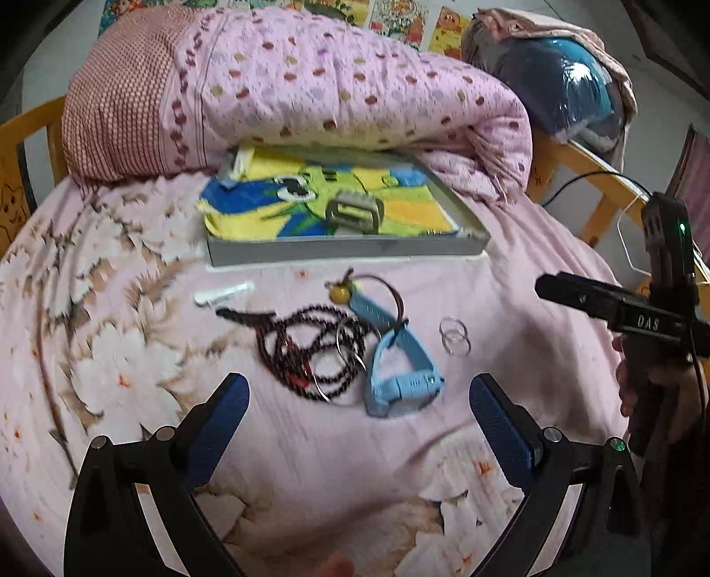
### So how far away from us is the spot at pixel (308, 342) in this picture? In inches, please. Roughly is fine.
About 8 inches.

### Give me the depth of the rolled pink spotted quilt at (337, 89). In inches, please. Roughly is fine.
About 12 inches.

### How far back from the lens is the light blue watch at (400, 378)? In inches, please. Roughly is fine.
About 6 inches.

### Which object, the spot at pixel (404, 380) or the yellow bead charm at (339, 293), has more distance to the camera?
The yellow bead charm at (339, 293).

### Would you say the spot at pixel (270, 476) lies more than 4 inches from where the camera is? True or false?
True.

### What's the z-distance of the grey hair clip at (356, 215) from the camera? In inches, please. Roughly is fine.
About 12 inches.

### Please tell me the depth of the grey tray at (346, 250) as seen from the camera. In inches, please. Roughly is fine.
About 11 inches.

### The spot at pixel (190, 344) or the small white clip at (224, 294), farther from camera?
The small white clip at (224, 294).

